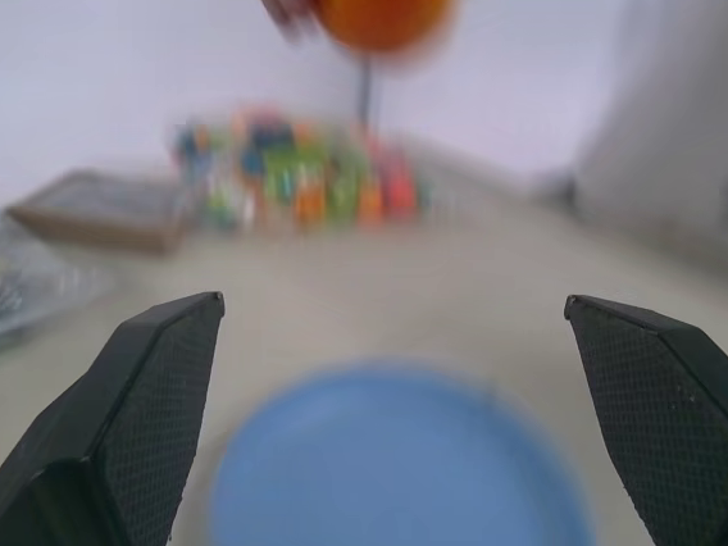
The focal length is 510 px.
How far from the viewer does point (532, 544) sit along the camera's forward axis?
254 millimetres

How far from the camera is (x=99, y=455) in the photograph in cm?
5.6

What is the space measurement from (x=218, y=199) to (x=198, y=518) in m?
0.37

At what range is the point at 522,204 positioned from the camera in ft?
2.38

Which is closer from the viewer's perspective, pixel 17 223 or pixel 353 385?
pixel 353 385

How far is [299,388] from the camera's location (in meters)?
0.33

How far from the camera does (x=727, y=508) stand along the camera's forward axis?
0.06 m

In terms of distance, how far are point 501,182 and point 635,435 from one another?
0.75 metres

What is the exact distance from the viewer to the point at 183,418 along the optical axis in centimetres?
8.1

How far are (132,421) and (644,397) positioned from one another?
0.07 metres

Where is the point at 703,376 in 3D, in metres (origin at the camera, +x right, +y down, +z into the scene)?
(0.045, 0.014, 0.068)

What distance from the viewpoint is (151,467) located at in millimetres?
68

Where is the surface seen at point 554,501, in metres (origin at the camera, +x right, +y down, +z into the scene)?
(0.100, 0.121, 0.268)

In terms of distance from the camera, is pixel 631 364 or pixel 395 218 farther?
pixel 395 218

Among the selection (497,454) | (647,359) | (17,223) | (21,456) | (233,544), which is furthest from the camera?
(17,223)

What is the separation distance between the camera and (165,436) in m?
0.07

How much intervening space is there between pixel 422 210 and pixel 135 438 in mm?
590
